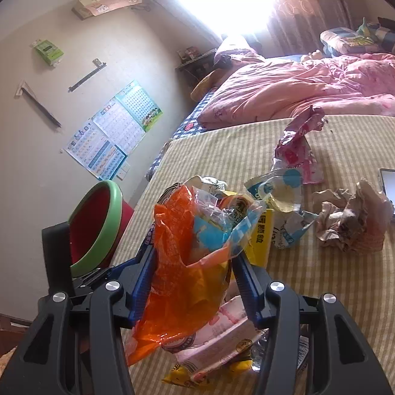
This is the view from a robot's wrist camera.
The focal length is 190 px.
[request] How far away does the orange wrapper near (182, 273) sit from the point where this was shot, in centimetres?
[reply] 10.2 centimetres
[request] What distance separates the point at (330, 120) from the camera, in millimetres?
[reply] 253 millimetres
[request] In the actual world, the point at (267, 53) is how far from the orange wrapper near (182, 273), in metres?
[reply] 2.865 metres
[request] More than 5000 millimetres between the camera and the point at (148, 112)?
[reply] nope
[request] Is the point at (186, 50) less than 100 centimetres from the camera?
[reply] nope
